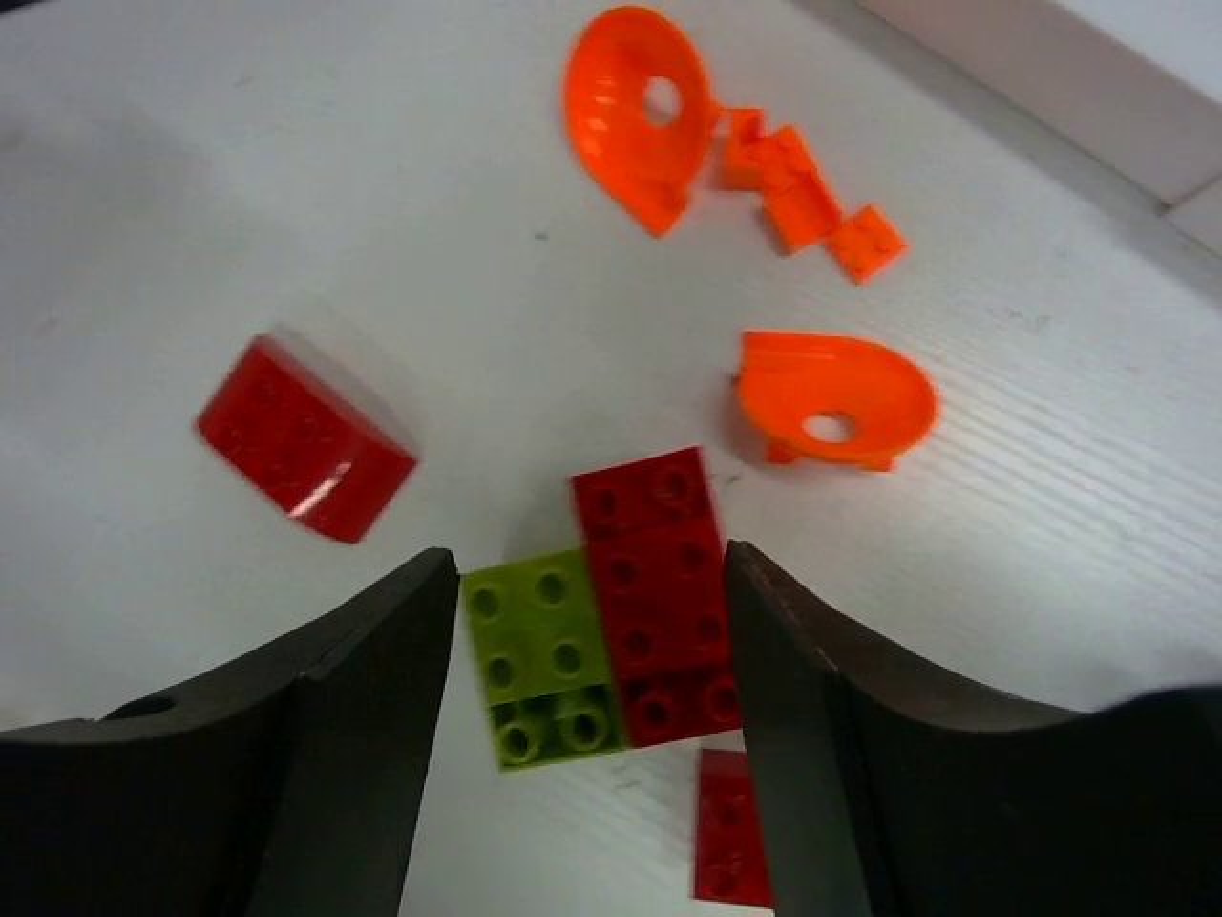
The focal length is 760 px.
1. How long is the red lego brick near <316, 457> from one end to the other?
5.7 cm.
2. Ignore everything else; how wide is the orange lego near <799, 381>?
4.7 cm.
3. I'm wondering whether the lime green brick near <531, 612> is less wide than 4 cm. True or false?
True.
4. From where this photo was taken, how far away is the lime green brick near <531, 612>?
17.2 cm.
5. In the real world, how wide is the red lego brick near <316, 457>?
3.3 cm.
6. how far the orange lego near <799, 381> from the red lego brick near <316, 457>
13.1 cm.
